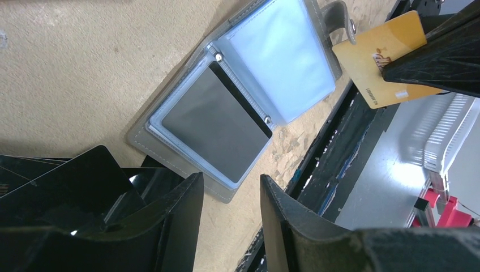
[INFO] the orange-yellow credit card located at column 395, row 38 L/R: Right.
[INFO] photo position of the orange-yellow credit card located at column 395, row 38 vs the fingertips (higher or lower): Higher.
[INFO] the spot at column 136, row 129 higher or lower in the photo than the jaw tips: Higher.
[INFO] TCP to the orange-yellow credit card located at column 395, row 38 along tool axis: 3.0 inches.
